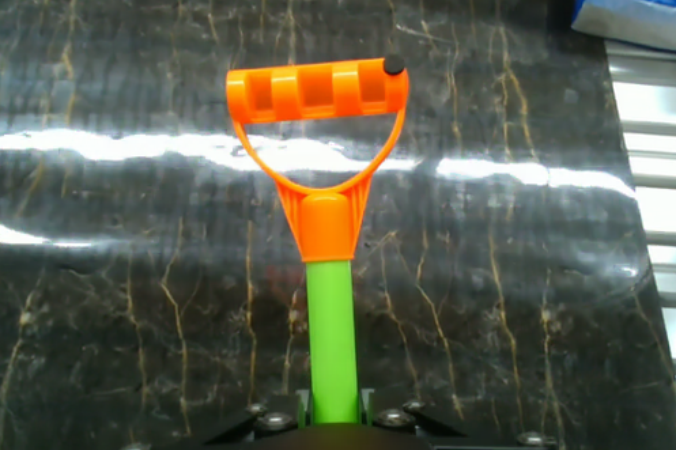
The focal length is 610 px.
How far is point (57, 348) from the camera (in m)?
0.33
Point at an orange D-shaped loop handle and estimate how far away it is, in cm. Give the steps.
Pixel: (343, 89)
Edges: (315, 64), (333, 260)
Apparent size = √((333 - 315)² + (260 - 64)²) = 197 px
Actual size ≈ 5.7 cm
Depth = focal length · actual size / apparent size = 610 · 5.7 / 197 = 17.6 cm
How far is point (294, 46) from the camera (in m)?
0.42
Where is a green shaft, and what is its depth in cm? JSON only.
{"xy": [333, 389], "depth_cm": 16.3}
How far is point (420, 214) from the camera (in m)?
0.38
